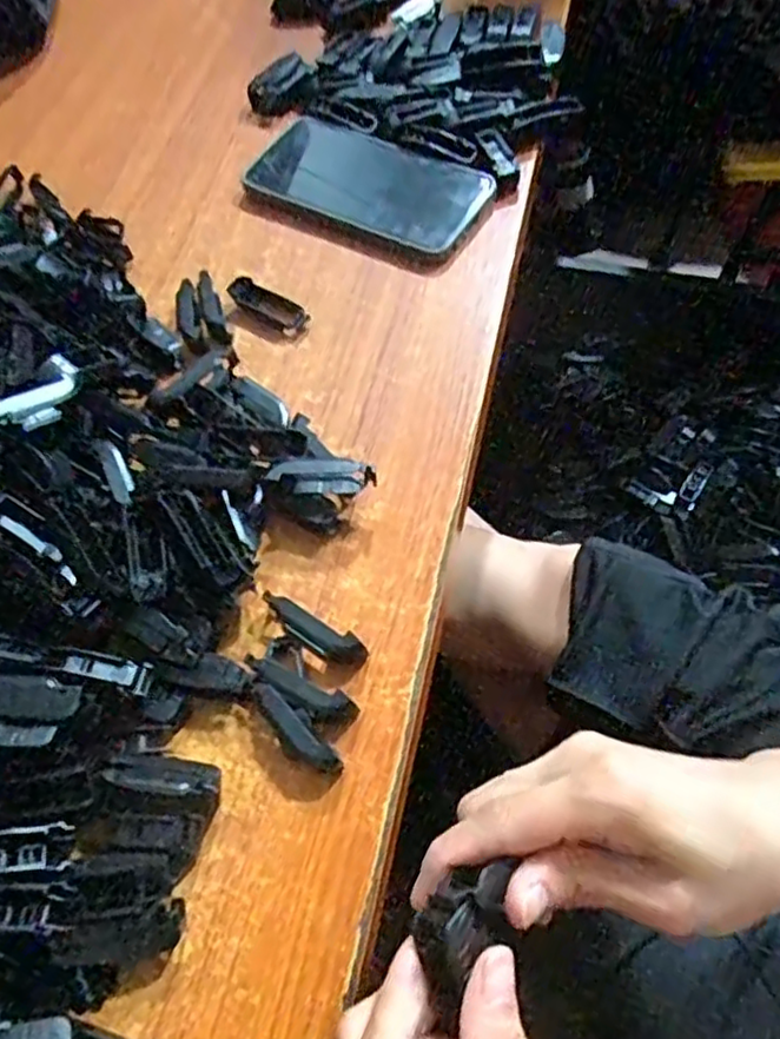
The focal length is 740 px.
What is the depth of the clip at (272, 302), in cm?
46.4
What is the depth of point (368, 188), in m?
0.49
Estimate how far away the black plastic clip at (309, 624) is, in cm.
34.7
